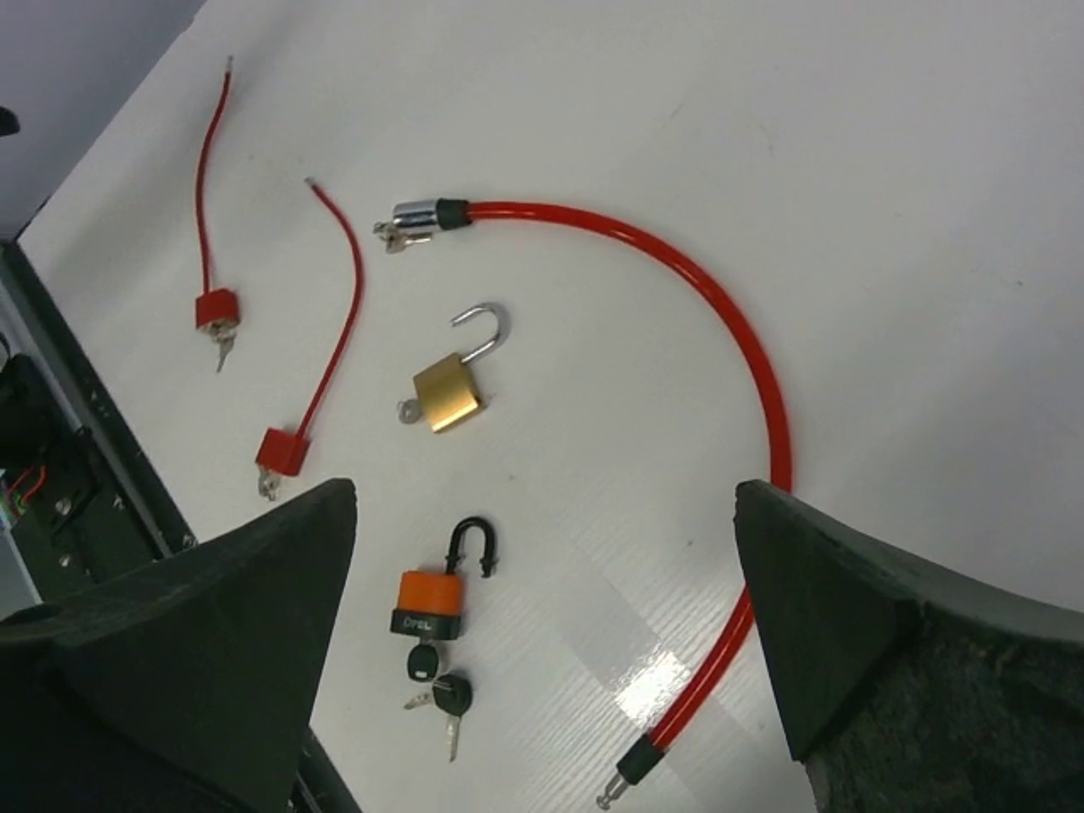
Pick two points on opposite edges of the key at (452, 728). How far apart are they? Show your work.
Real size ≈ 6.0 cm
Edge pixels: (452, 673), (452, 761)
Size in pixels = 761 - 673 = 88 px
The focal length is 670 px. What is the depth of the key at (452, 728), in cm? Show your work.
Distance from the camera = focal length * real size / size in pixels = 670 * 6.0 / 88 = 45.7 cm
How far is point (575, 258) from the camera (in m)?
0.480
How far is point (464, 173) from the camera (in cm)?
52.9
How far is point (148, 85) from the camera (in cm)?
69.7
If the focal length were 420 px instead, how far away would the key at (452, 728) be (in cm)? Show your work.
Distance from the camera = focal length * real size / size in pixels = 420 * 6.0 / 88 = 28.6 cm
